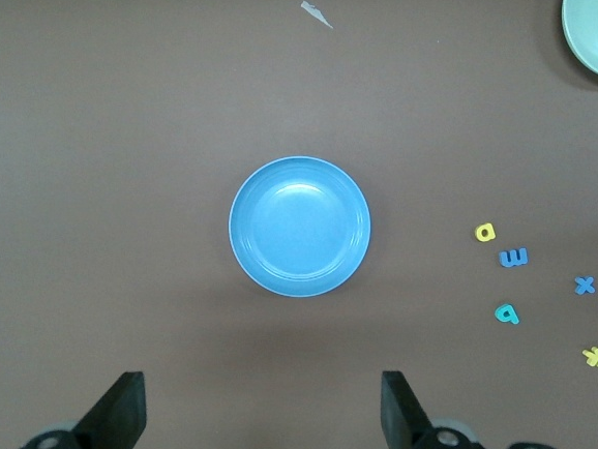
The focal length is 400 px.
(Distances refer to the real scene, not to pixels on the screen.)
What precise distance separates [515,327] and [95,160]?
0.666 meters

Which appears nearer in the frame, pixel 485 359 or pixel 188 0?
pixel 188 0

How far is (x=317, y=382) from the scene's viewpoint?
605mm

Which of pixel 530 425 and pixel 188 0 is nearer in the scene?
pixel 188 0

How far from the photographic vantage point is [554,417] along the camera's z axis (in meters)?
0.607

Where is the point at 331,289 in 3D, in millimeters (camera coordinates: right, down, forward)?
(45, 91, 562)

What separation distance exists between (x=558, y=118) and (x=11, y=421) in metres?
0.940

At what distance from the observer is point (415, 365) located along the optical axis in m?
0.602

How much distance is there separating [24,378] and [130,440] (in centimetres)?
62.5

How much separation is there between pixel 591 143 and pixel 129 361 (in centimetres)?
74.7

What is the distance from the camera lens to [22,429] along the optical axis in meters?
0.616

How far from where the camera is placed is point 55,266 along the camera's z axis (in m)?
0.593

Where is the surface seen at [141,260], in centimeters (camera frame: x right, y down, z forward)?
(-23.6, 5.3, 59.1)

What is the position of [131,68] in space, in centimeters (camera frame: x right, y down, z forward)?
(-23.9, -22.3, 56.7)

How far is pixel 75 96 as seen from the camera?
57.1cm

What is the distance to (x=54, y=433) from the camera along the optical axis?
10.3 centimetres

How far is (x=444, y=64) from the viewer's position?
564 mm

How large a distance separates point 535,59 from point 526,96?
0.169ft

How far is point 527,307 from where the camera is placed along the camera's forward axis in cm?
59.3

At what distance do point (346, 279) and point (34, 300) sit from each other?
1.551ft

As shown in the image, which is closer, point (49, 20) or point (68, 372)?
point (49, 20)
